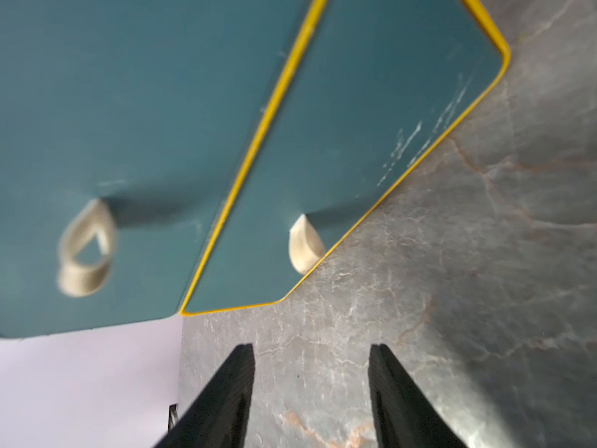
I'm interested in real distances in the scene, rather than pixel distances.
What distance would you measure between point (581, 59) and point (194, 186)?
0.394 ft

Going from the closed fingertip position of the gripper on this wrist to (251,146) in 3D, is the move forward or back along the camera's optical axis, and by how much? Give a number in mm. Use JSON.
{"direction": "back", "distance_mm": 20}

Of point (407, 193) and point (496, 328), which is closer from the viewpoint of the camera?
point (496, 328)

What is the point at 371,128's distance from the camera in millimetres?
85

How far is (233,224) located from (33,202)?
0.183ft

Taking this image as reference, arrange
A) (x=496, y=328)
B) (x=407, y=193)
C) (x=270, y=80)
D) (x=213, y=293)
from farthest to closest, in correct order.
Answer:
1. (x=213, y=293)
2. (x=407, y=193)
3. (x=496, y=328)
4. (x=270, y=80)

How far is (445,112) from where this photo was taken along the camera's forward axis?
88 mm

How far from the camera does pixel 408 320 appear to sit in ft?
0.360

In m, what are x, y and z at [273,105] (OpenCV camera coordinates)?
(-0.007, -0.030, 0.068)

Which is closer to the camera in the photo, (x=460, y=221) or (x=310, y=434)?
(x=460, y=221)

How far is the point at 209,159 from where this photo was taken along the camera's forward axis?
75 millimetres

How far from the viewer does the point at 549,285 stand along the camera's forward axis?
0.072 m

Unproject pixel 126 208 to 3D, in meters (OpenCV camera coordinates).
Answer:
(-0.053, -0.005, 0.080)

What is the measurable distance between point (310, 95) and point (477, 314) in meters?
0.089

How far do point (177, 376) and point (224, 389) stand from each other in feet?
1.967

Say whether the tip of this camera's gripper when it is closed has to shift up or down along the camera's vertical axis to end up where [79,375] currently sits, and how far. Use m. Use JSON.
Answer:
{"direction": "down", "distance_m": 0.208}

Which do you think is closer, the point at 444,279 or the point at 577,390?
the point at 577,390

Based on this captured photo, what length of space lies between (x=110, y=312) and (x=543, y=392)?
17.3 centimetres

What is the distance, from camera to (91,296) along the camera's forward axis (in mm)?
112

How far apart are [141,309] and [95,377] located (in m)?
0.518

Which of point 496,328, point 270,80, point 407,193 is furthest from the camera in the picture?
point 407,193

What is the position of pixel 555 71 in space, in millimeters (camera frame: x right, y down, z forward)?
(79, -44, 73)

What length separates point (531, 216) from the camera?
76 millimetres

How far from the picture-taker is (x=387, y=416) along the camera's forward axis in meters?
0.081

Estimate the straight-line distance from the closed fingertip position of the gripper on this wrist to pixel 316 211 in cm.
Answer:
5.7

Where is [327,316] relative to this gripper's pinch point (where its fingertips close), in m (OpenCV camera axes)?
(0.013, 0.003, 0.057)

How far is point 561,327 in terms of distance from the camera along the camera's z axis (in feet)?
0.230
